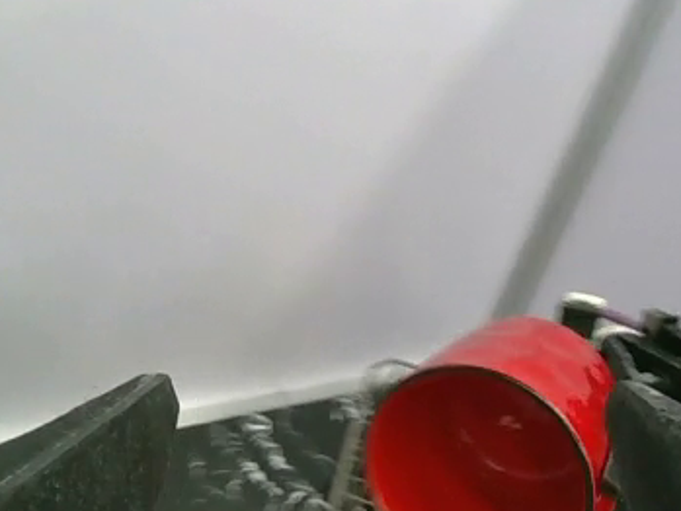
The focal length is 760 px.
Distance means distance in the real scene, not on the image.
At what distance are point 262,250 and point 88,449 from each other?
0.696 m

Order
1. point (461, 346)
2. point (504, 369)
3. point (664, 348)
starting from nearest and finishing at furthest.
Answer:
point (504, 369) → point (461, 346) → point (664, 348)

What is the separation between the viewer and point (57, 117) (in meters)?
0.618

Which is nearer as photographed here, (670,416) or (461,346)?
(670,416)

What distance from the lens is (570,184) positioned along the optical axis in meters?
1.013

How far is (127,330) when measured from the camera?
2.511ft

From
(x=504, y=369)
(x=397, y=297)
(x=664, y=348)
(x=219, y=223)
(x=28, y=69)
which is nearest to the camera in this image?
(x=504, y=369)

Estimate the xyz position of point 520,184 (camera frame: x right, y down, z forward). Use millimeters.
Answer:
(235, -92, 986)

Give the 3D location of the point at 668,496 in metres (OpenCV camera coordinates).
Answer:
(0.053, 0.039, 0.117)

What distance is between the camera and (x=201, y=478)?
0.771 metres

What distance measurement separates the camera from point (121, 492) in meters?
0.123

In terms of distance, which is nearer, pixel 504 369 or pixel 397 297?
pixel 504 369

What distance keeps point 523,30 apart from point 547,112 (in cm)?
13.1

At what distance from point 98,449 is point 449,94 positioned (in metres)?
0.763

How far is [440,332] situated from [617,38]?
0.450m

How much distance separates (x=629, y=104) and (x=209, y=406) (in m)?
0.633

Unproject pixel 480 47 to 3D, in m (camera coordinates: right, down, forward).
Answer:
(0.151, -0.222, 0.821)

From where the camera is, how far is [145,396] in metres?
0.136

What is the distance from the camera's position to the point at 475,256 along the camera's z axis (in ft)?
3.334

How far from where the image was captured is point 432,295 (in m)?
1.009

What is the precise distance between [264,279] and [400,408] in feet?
1.742

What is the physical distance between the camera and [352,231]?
2.832 feet

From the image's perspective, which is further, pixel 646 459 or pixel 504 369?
pixel 504 369
